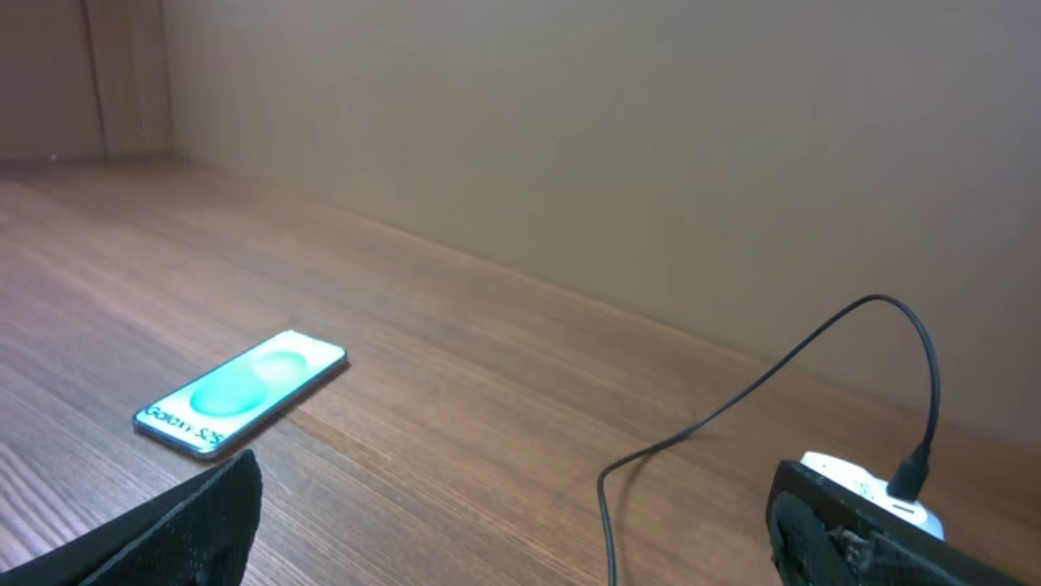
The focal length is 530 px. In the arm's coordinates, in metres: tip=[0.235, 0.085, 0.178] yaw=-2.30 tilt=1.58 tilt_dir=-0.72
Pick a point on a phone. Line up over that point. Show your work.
Phone: pixel (207, 414)
Going straight down, the gripper lands: below the picture
Error right in the picture ≈ -0.181 m
Error up in the picture ≈ 0.215 m
Picture right, in the arm's axes = (cos(yaw), sin(yaw)) = (cos(-2.30), sin(-2.30)) = (-0.666, -0.746)
Picture up, in the arm's axes = (-sin(yaw), cos(yaw)) = (0.746, -0.666)
Move = error right * picture right + error up * picture up = -0.181 * (-0.666, -0.746) + 0.215 * (0.746, -0.666) = (0.281, -0.008) m
Target = tip + move = (0.235, 0.085) + (0.281, -0.008) = (0.516, 0.077) m
Distance to move = sqrt(0.281^2 + (-0.008)^2) = 0.281 m
Lined up before moving (within 0.02 m)? 0.281 >= 0.02, so no
